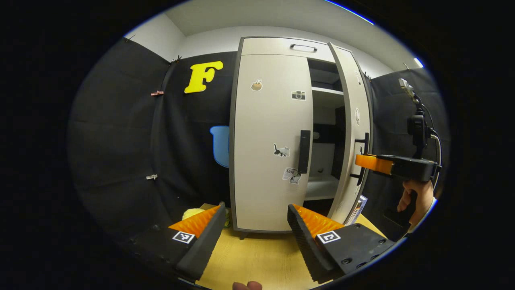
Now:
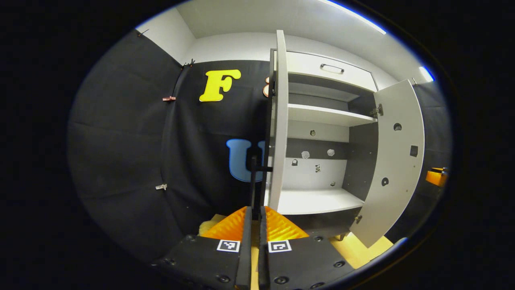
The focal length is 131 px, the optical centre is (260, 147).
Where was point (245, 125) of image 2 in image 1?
[227, 112]
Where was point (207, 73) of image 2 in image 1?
[191, 67]
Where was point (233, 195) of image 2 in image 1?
[219, 183]
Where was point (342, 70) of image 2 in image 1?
[314, 49]
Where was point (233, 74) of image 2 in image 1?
[216, 66]
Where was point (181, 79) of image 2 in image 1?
[169, 74]
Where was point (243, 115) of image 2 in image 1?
[225, 103]
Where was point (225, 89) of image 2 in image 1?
[208, 80]
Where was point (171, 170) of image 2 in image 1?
[160, 160]
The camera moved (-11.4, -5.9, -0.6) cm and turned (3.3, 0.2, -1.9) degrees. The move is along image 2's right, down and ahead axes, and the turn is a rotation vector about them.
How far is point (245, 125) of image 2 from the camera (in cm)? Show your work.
Same point in image 1: (227, 112)
Lens distortion: too large to triangulate
Depth by eye: about 82.4 cm
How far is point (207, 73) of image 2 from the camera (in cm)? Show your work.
Same point in image 1: (191, 67)
Lens distortion: too large to triangulate
Depth by eye: about 78.5 cm
